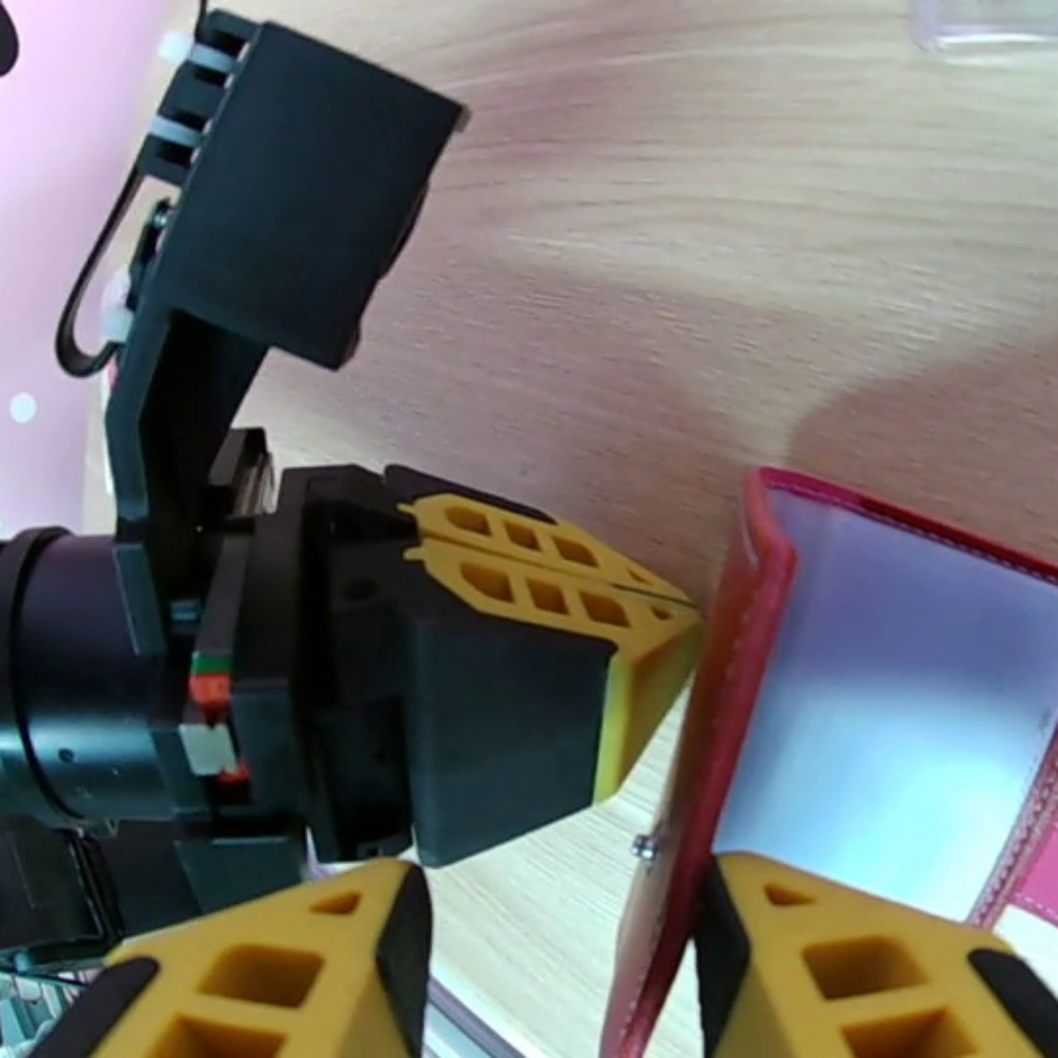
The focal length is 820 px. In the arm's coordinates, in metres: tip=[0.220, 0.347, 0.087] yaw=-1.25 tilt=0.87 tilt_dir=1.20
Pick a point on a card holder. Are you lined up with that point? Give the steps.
Card holder: pixel (905, 677)
Spot straight below the gripper: (825, 750)
Offset right in the picture ≈ 0.015 m
Offset up in the picture ≈ 0.015 m
Picture right, in the arm's axes = (cos(yaw), sin(yaw)) = (cos(-1.25), sin(-1.25)) = (0.315, -0.949)
Picture up, in the arm's axes = (-sin(yaw), cos(yaw)) = (0.949, 0.315)
Move = offset right · picture right + offset up · picture up = 0.015 · (0.315, -0.949) + 0.015 · (0.949, 0.315) = (0.019, -0.010) m
Goal = tip + move = (0.220, 0.347) + (0.019, -0.010) = (0.239, 0.337) m
Distance to move = √(0.019² + (-0.010)²) = 0.021 m
Lined up (within 0.02 m)? 0.021 ≥ 0.02, so no
